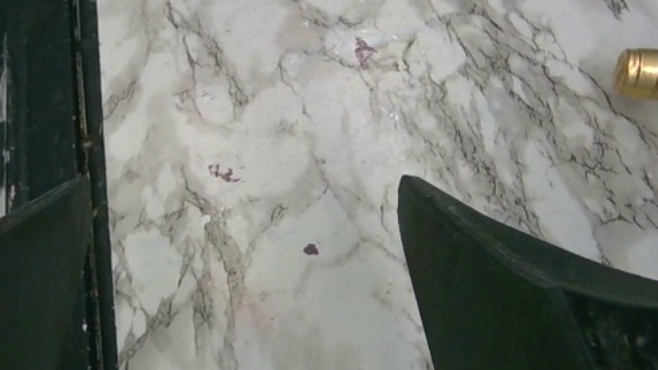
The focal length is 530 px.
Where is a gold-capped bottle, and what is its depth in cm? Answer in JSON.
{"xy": [647, 73], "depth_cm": 28.7}
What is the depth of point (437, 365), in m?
0.11
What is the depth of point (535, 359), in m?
0.07
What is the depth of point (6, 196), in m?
0.41
